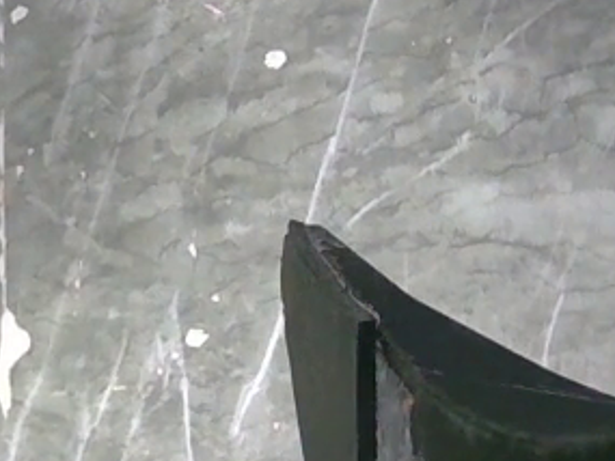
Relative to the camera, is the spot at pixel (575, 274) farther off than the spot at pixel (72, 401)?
No.
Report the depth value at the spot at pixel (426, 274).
0.279m.
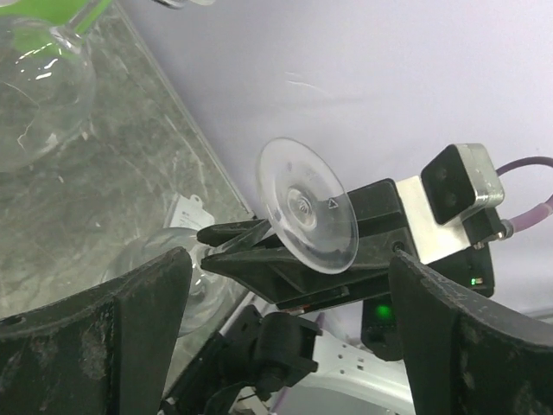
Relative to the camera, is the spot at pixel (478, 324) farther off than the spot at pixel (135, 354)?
No.
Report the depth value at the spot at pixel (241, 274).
0.214m.
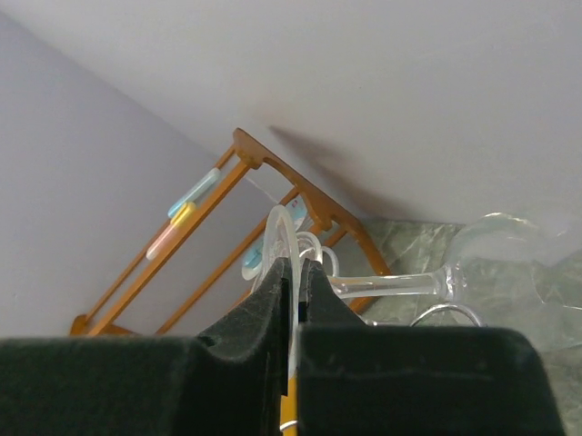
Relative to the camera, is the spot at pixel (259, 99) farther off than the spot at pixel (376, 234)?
No.
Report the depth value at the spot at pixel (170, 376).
0.032m.
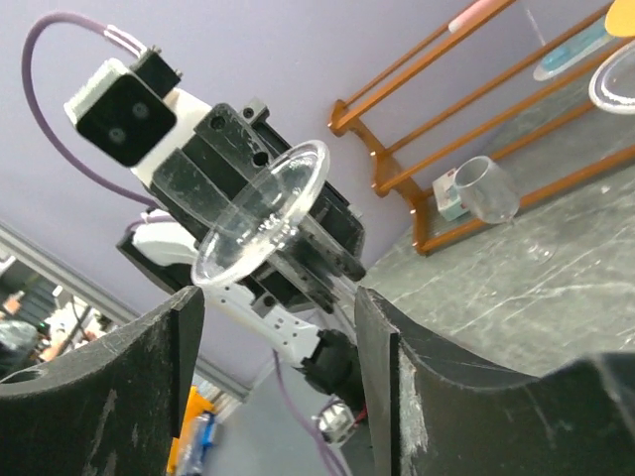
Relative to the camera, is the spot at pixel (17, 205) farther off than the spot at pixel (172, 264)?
Yes.
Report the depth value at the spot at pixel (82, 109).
0.211m.
